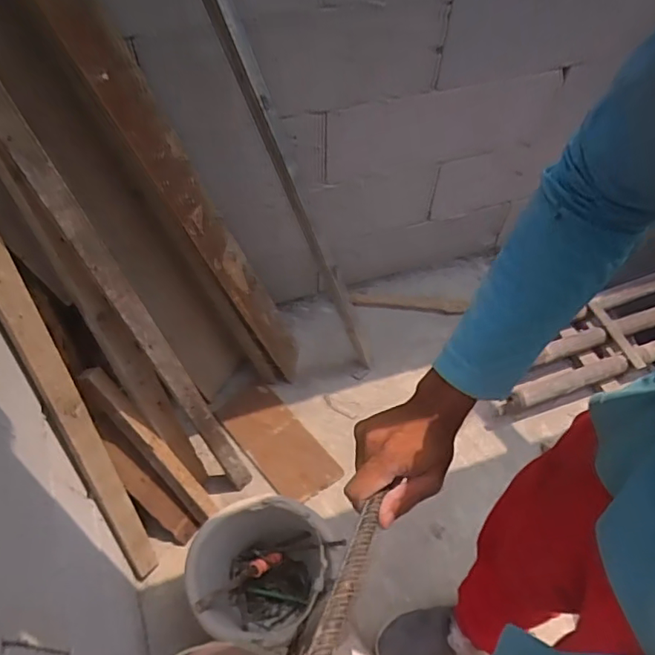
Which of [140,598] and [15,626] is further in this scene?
[140,598]

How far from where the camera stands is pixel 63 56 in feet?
2.596

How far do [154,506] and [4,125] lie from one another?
807mm

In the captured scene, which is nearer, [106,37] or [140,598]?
[106,37]

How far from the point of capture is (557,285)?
451 mm

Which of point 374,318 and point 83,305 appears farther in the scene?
point 374,318

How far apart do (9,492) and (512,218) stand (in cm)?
141.1

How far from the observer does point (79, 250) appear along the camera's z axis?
0.855 meters

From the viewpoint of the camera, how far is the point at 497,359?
0.480 meters

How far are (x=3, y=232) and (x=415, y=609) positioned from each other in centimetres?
109.7

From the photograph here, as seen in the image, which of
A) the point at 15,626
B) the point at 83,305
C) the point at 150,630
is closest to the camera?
the point at 15,626

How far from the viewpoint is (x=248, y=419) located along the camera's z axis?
137.4 cm

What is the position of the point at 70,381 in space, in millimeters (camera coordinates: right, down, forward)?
(-455, 97, 956)

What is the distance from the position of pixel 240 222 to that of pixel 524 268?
3.037 ft

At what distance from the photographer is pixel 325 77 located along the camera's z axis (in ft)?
3.542

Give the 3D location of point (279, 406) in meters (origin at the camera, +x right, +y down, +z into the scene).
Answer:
(-0.124, 0.210, 1.406)

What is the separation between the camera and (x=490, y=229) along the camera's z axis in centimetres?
159.0

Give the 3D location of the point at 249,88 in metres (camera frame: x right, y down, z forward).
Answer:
(-0.125, -0.382, 0.887)

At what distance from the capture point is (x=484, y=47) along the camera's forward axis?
42.53 inches

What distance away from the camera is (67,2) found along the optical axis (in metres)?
0.770

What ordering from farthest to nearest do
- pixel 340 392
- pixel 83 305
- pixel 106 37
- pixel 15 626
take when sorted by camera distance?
pixel 340 392 > pixel 83 305 > pixel 106 37 > pixel 15 626

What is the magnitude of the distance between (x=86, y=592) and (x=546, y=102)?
4.509 feet

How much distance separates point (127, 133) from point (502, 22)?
0.718 metres
